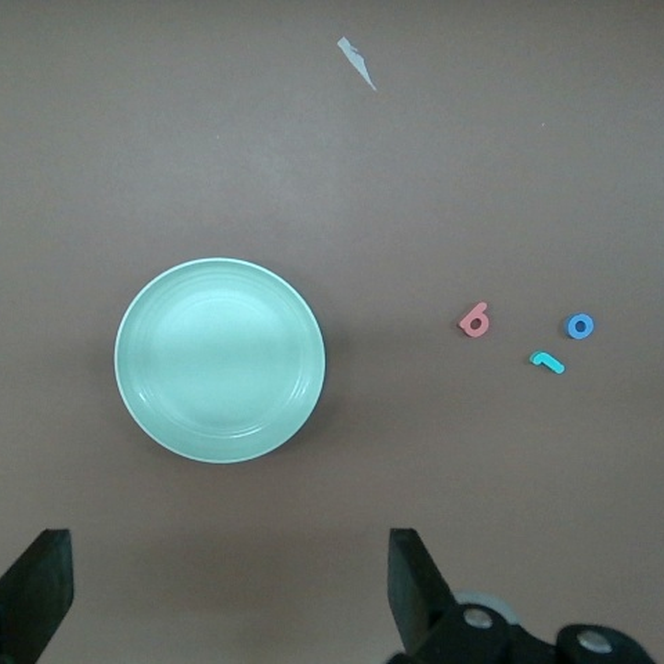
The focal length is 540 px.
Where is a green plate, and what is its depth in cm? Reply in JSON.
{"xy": [220, 358], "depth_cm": 52.7}
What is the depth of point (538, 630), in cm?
58.1
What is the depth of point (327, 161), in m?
0.500
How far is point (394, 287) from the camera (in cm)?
51.9
